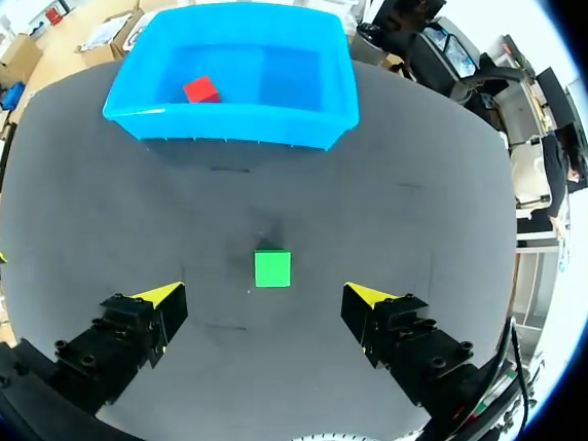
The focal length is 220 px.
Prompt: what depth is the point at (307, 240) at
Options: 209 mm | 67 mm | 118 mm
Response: 209 mm

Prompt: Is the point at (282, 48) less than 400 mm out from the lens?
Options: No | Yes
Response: Yes

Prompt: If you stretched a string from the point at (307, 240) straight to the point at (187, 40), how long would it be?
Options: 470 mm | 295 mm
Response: 295 mm

